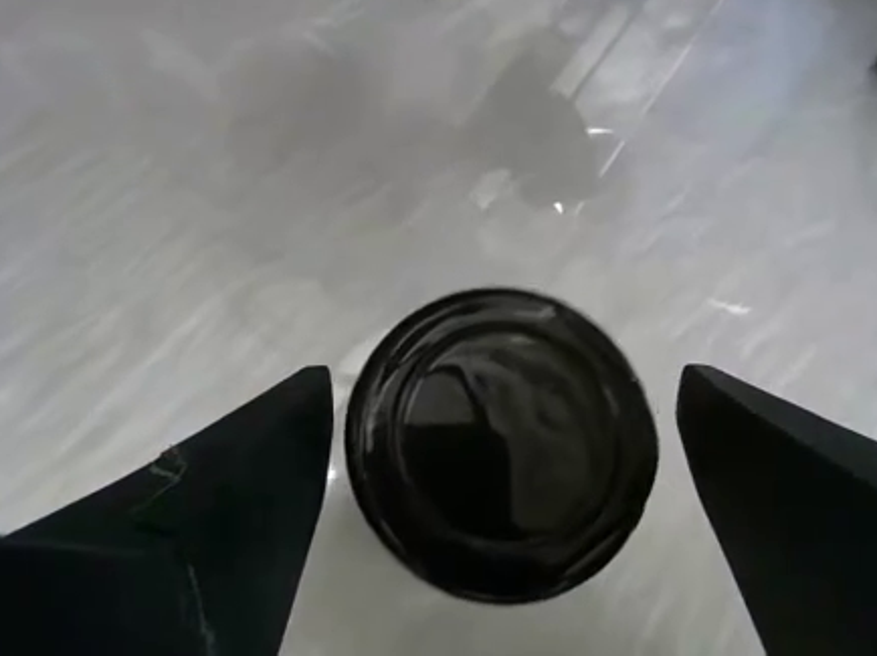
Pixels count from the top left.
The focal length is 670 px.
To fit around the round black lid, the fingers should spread 4.4 cm.
